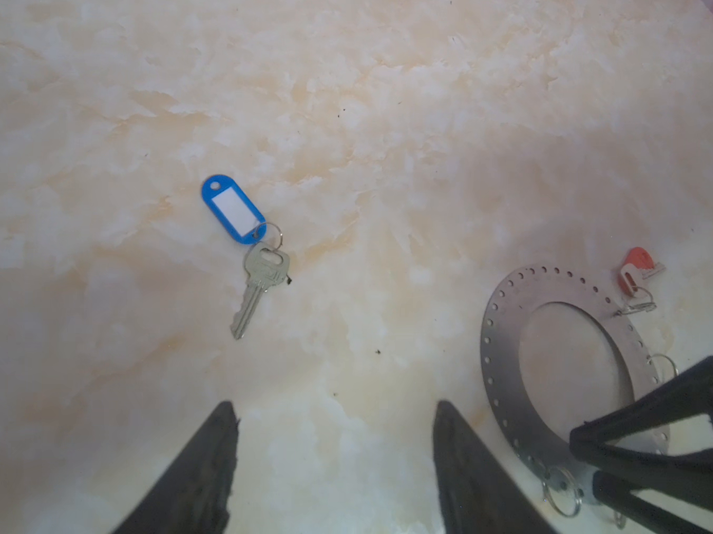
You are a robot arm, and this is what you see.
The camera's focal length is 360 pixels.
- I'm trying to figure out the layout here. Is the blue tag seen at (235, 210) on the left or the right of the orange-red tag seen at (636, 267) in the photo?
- Left.
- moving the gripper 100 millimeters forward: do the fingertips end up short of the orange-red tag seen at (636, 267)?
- Yes.
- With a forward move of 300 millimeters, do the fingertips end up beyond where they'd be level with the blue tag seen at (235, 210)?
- Yes.
